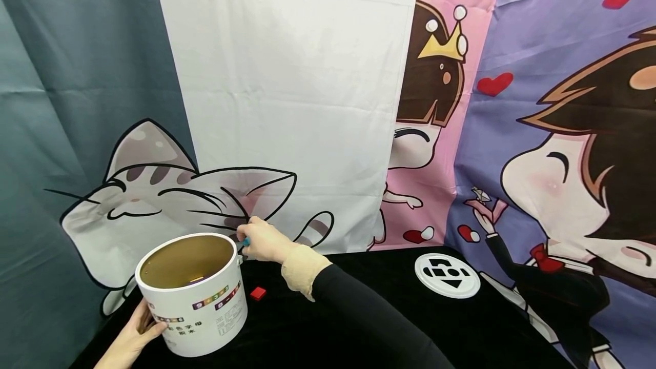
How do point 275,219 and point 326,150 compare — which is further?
point 275,219

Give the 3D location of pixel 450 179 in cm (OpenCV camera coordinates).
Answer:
(35.8, -2.0, 70.5)

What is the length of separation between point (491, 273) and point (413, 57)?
686 millimetres

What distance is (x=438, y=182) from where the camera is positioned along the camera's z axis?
701 mm

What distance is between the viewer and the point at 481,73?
0.588m

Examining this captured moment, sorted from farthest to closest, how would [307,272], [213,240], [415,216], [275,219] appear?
[415,216]
[275,219]
[213,240]
[307,272]

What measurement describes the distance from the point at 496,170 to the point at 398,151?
250 mm

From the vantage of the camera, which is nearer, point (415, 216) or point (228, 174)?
point (228, 174)

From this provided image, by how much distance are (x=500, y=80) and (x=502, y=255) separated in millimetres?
486

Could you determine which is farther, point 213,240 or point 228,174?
point 228,174

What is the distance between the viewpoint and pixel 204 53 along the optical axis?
1.611 feet

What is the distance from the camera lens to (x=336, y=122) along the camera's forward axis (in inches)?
23.56

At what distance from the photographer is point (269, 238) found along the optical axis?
17.24 inches

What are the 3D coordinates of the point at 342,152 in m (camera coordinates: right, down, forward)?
(0.034, -0.097, 0.634)

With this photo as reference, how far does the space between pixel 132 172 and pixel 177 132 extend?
0.540 feet

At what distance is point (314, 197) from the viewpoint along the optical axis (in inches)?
27.28

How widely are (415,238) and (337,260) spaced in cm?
28.2

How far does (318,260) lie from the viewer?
399 mm

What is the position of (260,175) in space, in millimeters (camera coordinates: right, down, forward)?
(-184, -28, 637)

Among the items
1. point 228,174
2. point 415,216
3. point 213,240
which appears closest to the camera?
point 213,240

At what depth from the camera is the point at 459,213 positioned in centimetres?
76.7

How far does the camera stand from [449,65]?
1.929ft

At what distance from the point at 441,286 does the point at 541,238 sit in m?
0.280
